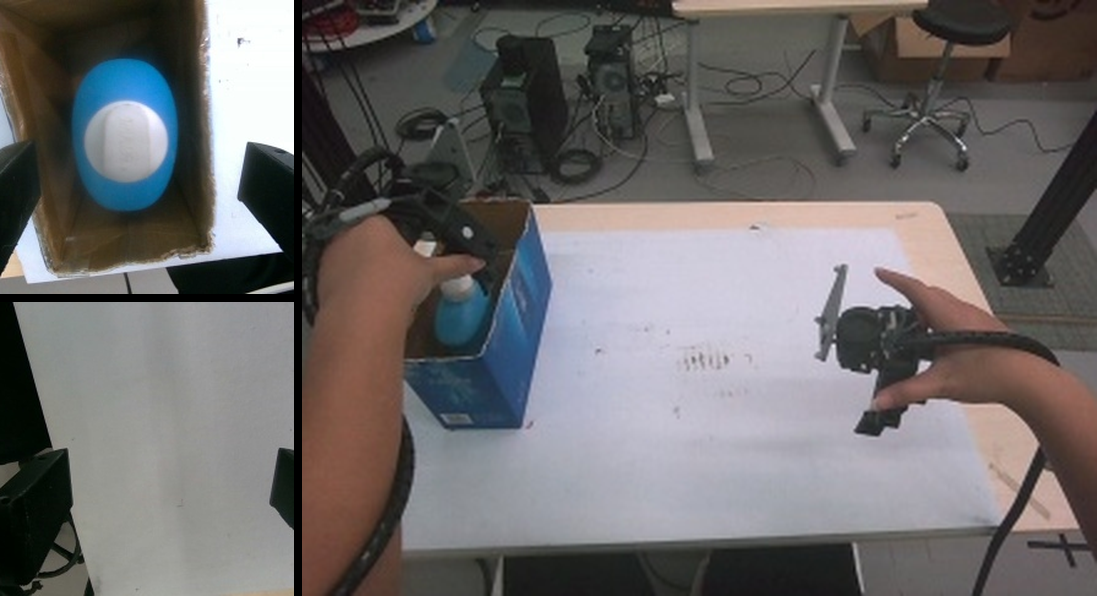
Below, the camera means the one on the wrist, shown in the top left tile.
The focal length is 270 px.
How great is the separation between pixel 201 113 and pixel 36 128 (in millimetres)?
92

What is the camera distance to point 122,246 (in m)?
0.17

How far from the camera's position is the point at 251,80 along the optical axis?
29.4 centimetres

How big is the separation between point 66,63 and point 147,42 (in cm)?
8.5

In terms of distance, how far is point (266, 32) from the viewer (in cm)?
28.3

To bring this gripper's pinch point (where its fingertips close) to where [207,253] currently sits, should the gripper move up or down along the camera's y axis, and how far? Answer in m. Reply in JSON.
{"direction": "down", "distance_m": 0.052}

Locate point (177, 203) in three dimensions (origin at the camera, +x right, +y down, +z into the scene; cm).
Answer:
(2.1, 4.1, 19.7)

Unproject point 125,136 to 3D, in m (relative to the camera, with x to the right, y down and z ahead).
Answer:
(-0.009, -0.004, 0.106)

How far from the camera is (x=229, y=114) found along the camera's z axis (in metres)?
0.30

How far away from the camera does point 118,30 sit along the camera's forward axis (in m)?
0.27

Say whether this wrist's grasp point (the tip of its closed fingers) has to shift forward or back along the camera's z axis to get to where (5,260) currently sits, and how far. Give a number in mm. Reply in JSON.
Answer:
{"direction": "back", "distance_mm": 40}

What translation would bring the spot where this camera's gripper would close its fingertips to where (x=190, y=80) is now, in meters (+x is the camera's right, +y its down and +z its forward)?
(0.027, -0.042, 0.026)

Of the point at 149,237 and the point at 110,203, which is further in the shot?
the point at 149,237

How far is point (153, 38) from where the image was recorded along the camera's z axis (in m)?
0.27

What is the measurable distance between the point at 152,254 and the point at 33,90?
4.76 inches

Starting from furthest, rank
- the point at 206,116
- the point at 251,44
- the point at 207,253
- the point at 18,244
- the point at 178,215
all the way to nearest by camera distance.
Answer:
1. the point at 18,244
2. the point at 251,44
3. the point at 178,215
4. the point at 207,253
5. the point at 206,116

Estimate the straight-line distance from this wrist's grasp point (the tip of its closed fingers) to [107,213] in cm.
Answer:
10.4

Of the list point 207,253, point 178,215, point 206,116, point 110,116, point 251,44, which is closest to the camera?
point 110,116

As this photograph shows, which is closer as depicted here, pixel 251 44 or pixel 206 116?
pixel 206 116

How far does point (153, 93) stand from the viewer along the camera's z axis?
12.1cm

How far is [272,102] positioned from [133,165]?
0.24 meters

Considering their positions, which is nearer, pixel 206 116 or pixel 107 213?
pixel 206 116

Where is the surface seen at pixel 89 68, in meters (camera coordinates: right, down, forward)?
(-0.061, -0.083, 0.273)

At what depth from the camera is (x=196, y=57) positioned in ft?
0.42

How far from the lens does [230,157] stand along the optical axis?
1.032 feet

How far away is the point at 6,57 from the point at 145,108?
0.247 feet

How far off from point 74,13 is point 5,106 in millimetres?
94
